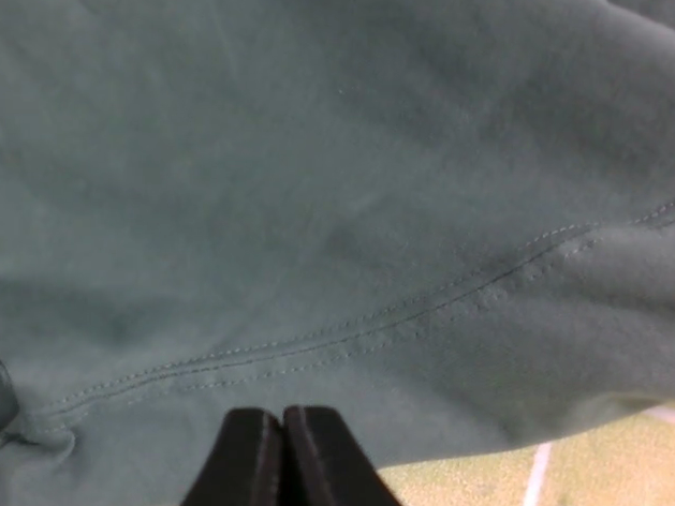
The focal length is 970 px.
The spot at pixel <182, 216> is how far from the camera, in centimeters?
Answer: 24.1
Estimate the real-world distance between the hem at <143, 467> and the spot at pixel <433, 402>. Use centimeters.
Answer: 6.9
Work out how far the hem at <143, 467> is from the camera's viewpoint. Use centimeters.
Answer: 22.6
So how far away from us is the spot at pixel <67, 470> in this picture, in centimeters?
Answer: 22.4
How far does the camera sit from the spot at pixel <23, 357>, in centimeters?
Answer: 23.4
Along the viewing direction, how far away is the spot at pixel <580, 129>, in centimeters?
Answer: 24.0
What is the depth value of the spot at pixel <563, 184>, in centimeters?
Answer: 23.8
